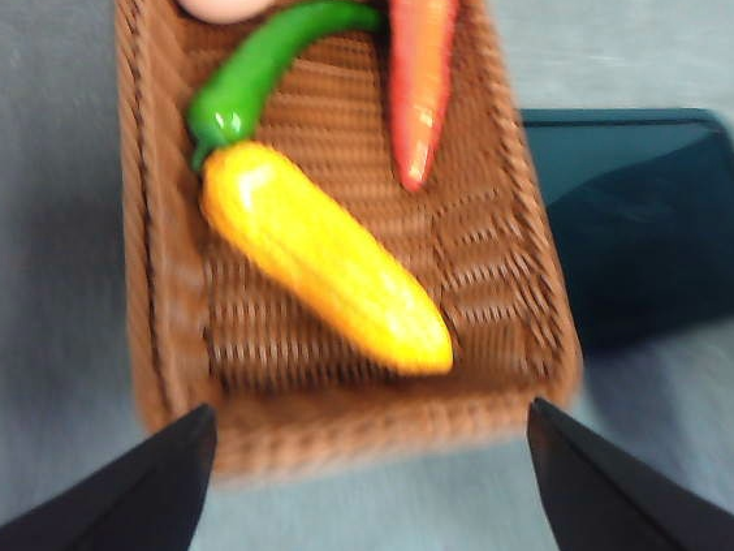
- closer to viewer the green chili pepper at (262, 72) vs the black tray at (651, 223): The green chili pepper
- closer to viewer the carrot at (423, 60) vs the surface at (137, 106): The surface at (137, 106)
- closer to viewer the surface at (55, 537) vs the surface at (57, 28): The surface at (55, 537)
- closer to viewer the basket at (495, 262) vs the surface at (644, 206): The basket at (495, 262)
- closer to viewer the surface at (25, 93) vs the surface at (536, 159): The surface at (25, 93)
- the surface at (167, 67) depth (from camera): 11 inches
